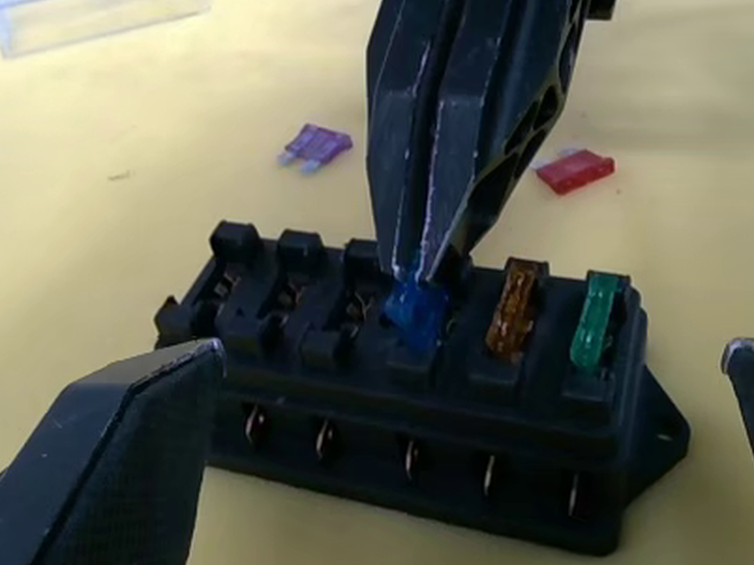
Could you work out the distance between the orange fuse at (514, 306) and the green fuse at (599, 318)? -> approximately 1.5 centimetres
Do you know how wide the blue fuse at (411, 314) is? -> approximately 1.1 centimetres
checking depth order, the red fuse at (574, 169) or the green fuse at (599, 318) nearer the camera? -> the green fuse
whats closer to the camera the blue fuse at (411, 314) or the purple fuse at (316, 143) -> the blue fuse
